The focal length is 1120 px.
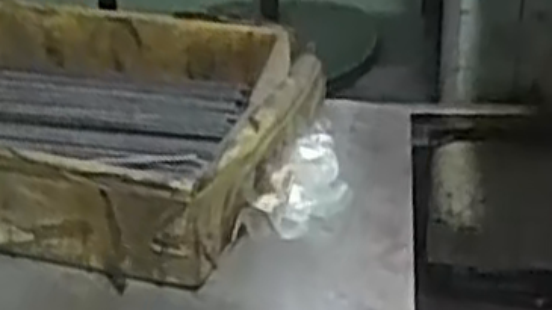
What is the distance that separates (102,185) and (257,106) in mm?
101

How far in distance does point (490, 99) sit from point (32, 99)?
113.1 centimetres

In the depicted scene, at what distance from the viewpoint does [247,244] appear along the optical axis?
25.13 inches

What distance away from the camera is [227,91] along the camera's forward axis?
714 millimetres

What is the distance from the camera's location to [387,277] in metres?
0.619

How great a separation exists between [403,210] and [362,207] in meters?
0.025

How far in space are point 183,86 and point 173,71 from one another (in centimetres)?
2.0

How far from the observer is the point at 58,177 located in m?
0.588

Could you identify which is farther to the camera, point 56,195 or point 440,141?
point 440,141

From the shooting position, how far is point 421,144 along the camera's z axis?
1.914 metres

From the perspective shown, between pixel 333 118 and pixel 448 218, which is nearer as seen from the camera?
pixel 333 118

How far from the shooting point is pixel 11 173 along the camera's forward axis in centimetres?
59.7

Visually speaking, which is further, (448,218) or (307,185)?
(448,218)

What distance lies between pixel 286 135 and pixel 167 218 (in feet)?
0.383

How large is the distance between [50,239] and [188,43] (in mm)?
172

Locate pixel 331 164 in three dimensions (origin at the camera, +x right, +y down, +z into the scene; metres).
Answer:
(0.034, 0.005, 0.677)

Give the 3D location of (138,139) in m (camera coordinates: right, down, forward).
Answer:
(-0.087, -0.010, 0.706)

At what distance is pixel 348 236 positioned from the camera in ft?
2.141

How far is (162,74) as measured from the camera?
29.56 inches

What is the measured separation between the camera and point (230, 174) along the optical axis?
0.593m

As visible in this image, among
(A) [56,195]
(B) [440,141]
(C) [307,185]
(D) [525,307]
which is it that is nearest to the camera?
(A) [56,195]

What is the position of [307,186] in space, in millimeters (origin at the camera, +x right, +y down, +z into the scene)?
(19, 19, 664)

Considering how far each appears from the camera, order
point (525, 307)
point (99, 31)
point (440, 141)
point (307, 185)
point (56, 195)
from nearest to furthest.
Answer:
point (56, 195) < point (307, 185) < point (99, 31) < point (525, 307) < point (440, 141)
